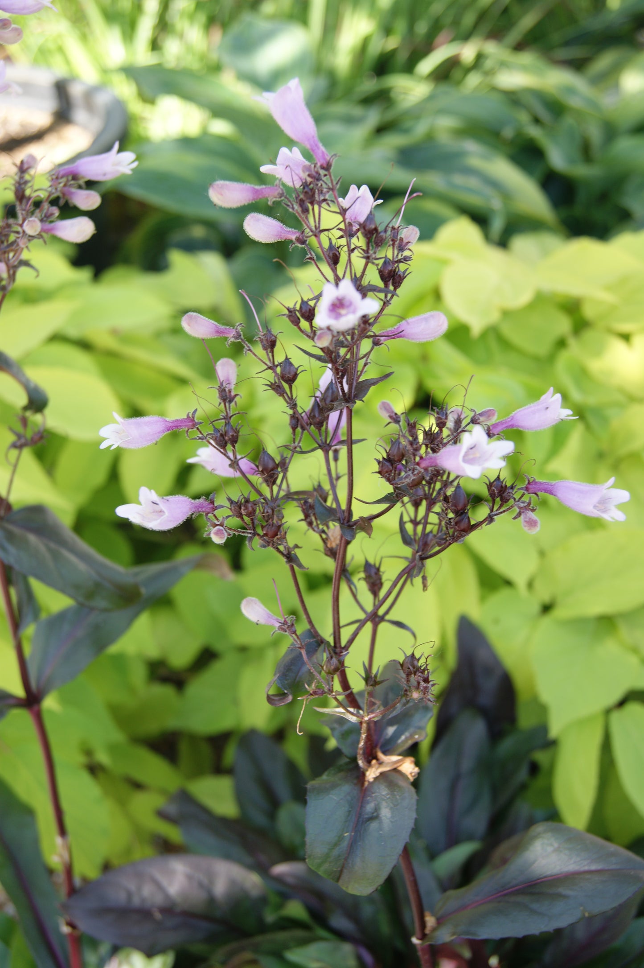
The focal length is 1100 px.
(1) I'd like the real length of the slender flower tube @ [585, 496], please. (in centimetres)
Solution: 2.6 centimeters
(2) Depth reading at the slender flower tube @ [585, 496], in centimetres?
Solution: 26.8 centimeters
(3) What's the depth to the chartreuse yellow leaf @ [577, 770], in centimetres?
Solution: 43.3 centimeters
